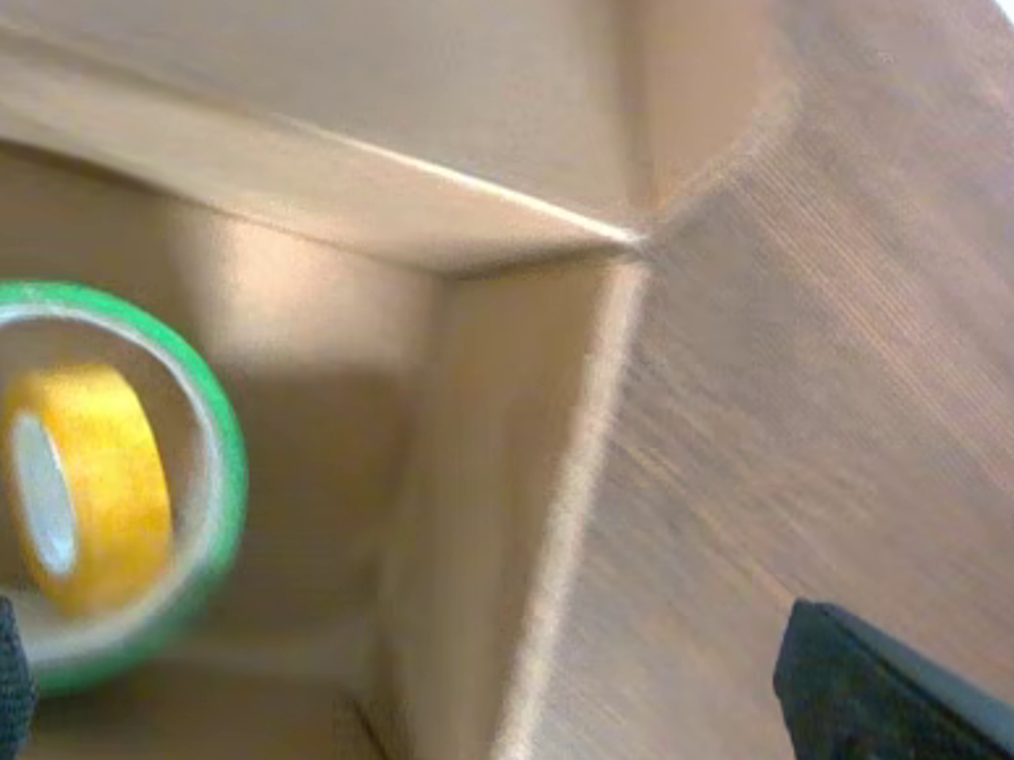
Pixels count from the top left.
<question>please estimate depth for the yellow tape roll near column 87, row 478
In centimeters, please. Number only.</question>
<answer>20.1</answer>
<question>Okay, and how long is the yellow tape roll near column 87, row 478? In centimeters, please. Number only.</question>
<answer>6.0</answer>
